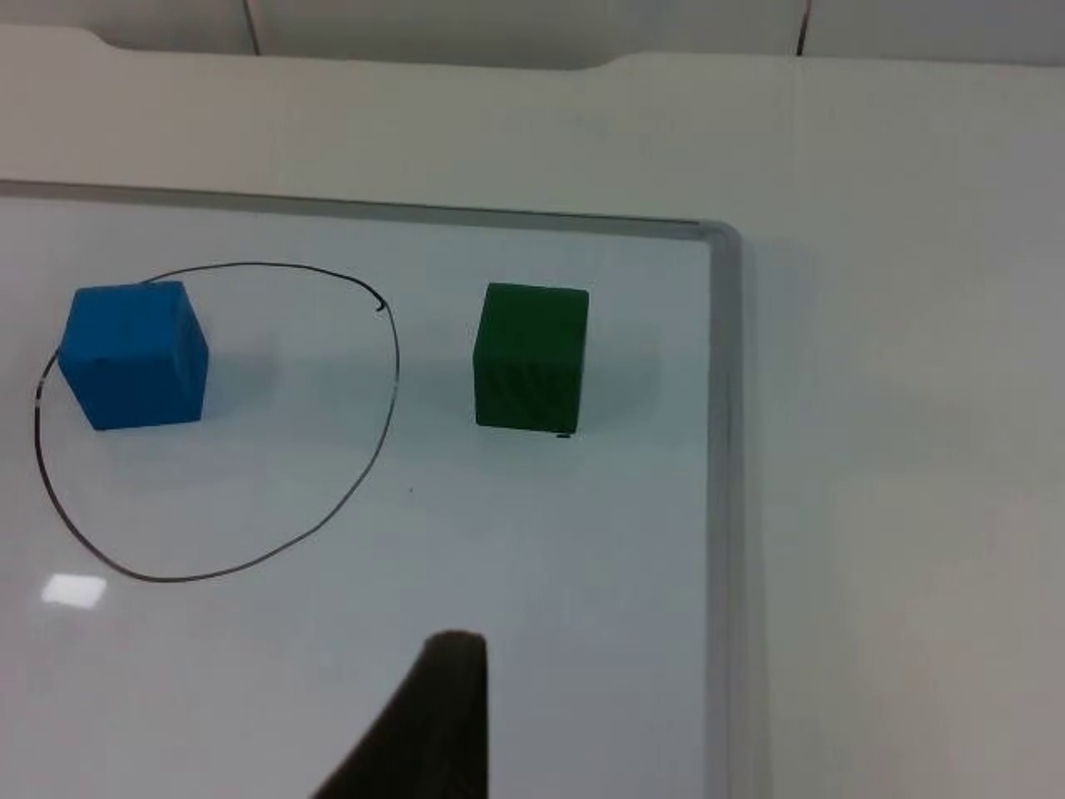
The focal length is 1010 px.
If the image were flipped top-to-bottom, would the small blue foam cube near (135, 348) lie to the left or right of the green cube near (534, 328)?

Left.

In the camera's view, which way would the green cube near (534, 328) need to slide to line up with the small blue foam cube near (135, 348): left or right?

Left.

